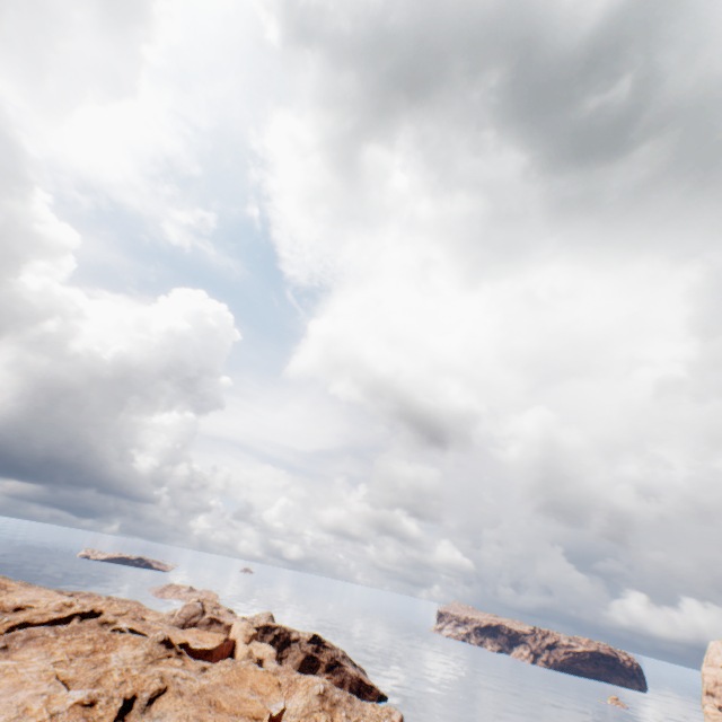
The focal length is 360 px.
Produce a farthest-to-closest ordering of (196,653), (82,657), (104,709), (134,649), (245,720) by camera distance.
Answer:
(196,653), (134,649), (82,657), (245,720), (104,709)

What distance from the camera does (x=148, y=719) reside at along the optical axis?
35188 millimetres

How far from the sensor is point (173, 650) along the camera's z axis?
2127 inches

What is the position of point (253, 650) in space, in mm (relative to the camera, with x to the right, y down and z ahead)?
(-22457, 60318, 75250)

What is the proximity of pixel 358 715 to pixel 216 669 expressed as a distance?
2448 centimetres

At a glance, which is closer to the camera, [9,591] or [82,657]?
[82,657]

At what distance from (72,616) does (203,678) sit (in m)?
33.6

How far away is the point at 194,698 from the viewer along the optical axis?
4028cm

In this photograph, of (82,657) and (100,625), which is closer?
(82,657)

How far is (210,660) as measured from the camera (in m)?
66.9

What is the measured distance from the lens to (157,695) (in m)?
37.6

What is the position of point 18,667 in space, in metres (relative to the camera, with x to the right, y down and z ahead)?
(-35.39, 31.66, 37.31)

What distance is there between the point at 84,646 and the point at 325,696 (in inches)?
1446

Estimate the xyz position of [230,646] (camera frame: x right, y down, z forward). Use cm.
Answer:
(-2675, 5872, 7412)

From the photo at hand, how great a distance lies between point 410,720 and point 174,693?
213ft

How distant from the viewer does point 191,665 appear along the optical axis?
53.3 metres

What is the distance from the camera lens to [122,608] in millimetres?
70375

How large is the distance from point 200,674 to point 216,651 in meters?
24.5

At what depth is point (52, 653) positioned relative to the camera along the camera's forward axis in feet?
146

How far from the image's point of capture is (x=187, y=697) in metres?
39.4

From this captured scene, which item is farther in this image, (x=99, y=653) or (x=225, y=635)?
(x=225, y=635)

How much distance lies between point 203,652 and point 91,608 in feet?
72.8

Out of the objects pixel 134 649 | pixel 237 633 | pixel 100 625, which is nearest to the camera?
pixel 134 649
